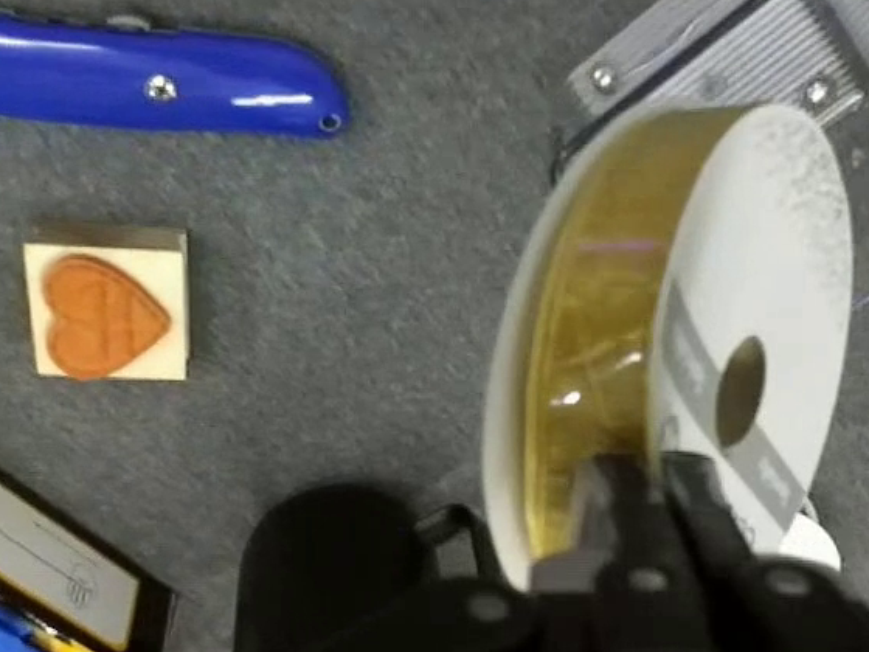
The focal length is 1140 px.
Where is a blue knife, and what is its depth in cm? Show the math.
Location: (126, 76)
Opposite edges: (106, 125), (115, 20)
Apparent size = sqrt((115 - 106)**2 + (125 - 20)**2) = 105 px
Physical size ~ 3.2 cm
Depth = focal length * physical size / apparent size = 1140 * 3.2 / 105 = 34.7 cm
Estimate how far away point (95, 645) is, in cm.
44.7
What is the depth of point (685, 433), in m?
0.18
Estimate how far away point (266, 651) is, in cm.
41.8
